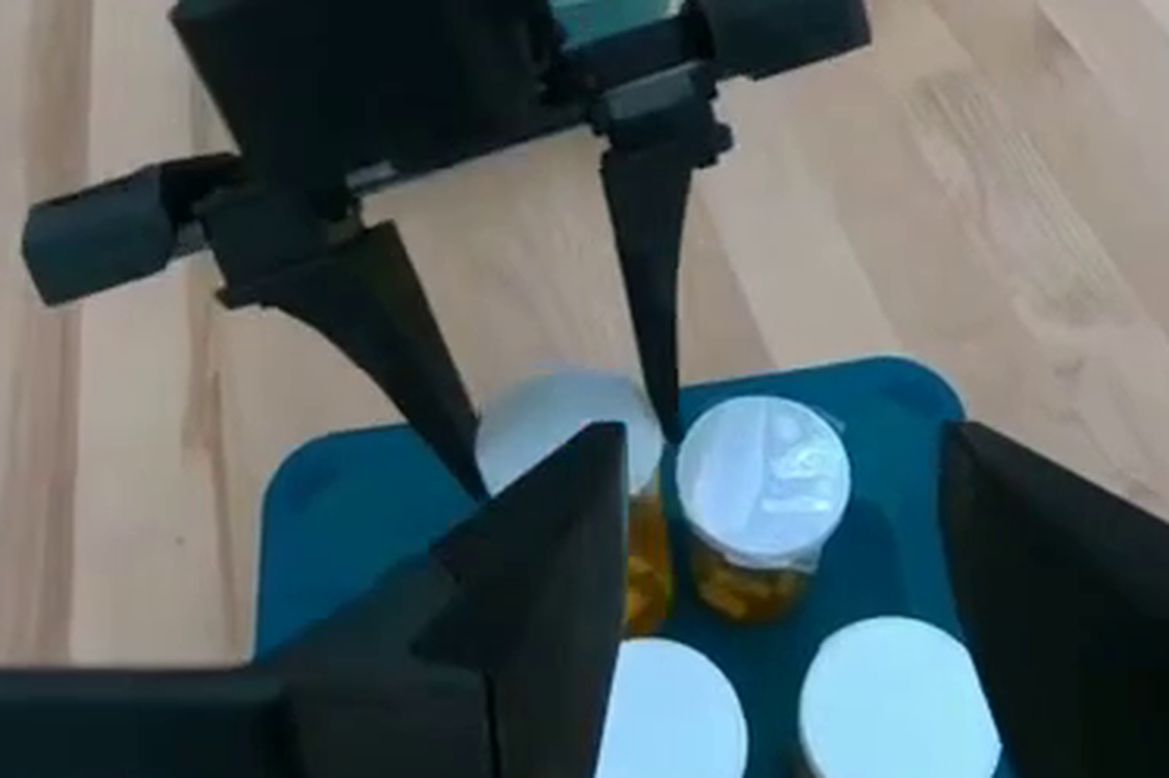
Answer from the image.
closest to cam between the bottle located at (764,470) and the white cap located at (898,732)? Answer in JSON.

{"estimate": "white cap"}

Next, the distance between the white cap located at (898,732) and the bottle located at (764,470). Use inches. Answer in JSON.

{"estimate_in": 2.7}

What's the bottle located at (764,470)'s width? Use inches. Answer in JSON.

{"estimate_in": 1.6}

